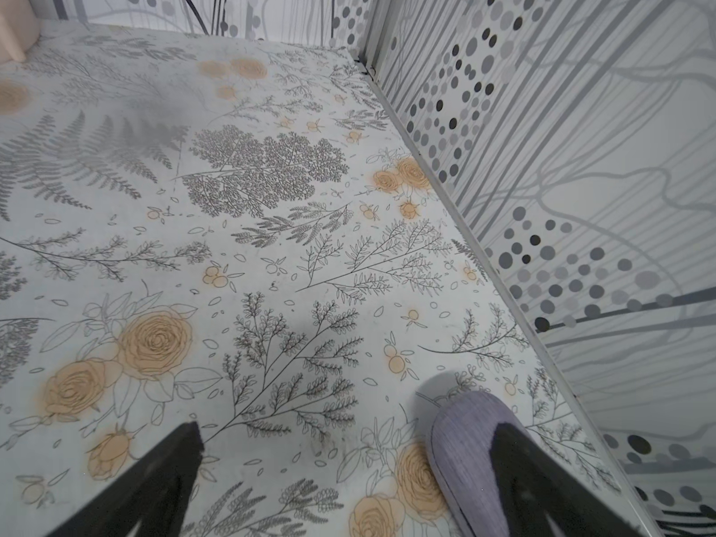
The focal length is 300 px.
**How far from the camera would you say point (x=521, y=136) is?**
32.2 centimeters

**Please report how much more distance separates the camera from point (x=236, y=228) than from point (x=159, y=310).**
4.8 centimeters

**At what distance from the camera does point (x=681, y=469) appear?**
25.7 centimeters

